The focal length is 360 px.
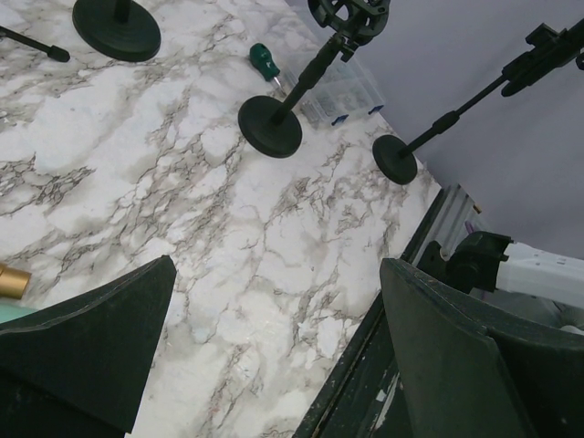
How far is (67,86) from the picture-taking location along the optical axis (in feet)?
1.391

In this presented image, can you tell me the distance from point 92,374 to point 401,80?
0.785 m

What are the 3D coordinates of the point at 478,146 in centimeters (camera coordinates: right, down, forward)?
(38.4, -16.0, 73.9)

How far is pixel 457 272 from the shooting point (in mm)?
525

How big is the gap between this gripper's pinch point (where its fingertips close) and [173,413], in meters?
0.288

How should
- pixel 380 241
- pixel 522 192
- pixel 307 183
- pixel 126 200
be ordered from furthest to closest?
pixel 522 192 > pixel 380 241 > pixel 307 183 > pixel 126 200

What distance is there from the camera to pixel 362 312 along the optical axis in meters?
0.529

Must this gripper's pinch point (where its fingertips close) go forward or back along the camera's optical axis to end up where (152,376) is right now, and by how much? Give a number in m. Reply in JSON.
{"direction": "forward", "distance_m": 0.205}

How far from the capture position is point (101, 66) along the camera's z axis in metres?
0.458

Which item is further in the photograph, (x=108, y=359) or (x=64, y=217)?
(x=64, y=217)

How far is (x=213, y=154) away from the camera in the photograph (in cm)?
49.7

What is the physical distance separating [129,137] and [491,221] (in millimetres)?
765

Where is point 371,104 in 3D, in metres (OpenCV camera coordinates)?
(0.155, -0.238, 0.713)

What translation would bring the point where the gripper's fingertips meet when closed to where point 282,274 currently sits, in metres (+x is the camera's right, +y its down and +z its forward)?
(-0.010, 0.050, 0.332)

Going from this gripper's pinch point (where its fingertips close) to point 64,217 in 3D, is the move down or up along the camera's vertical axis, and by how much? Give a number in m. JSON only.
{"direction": "up", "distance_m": 0.025}

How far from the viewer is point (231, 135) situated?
20.74 inches

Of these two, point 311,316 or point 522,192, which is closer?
point 311,316

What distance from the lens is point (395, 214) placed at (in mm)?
660

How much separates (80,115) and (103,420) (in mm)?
423

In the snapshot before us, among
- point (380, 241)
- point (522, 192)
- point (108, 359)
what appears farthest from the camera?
point (522, 192)

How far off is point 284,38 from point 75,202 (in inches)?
19.91

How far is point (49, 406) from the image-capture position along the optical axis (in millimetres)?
72

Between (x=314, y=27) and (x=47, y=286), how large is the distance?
69.8 centimetres

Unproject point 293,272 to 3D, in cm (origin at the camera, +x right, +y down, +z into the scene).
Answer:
(-0.2, 6.7, 49.1)

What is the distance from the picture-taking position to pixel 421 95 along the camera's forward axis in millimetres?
736

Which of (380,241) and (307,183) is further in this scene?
(380,241)

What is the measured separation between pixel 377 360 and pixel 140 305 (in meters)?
0.462
